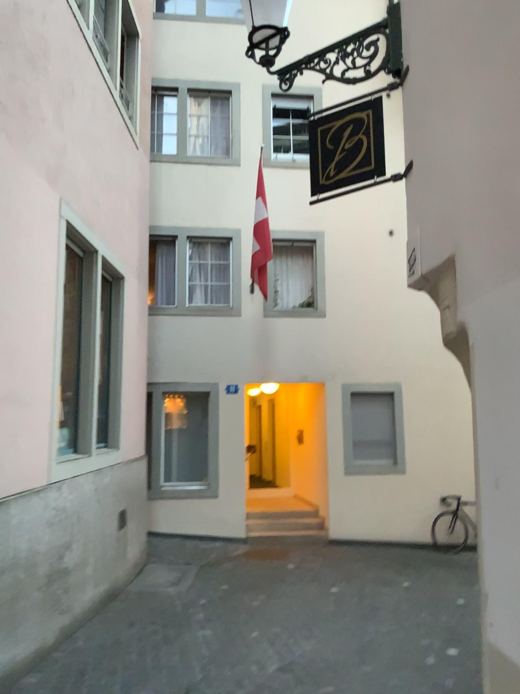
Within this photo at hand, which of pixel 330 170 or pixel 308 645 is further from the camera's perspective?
pixel 308 645

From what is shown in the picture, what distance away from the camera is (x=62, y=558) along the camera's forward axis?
4.57 meters

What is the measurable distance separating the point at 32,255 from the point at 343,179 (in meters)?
2.28

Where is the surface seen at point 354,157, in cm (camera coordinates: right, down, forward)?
(57, -108, 343)

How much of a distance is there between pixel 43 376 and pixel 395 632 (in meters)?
3.51

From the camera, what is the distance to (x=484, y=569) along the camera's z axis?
212cm

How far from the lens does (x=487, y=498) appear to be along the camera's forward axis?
2.12m

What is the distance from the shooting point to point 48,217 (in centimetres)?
444

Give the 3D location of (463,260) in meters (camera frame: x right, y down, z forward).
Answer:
(0.83, -0.32, 2.36)

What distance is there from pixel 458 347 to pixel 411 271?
0.61 meters

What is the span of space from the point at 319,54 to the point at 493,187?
2.15m

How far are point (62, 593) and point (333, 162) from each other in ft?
12.4

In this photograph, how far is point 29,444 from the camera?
406 cm

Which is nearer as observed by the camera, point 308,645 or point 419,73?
point 419,73

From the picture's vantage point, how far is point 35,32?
14.0 ft

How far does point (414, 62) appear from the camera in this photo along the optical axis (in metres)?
2.99

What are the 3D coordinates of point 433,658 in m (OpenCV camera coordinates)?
(1.29, 2.36, 4.26)

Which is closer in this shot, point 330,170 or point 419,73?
point 419,73

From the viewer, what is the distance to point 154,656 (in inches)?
163

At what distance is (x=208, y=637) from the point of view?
4531 mm

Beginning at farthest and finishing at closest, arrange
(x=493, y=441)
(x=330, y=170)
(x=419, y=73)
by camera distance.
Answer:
(x=330, y=170) → (x=419, y=73) → (x=493, y=441)

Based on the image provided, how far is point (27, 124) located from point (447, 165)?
3.04 m

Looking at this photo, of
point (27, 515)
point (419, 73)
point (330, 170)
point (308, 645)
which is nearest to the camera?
point (419, 73)
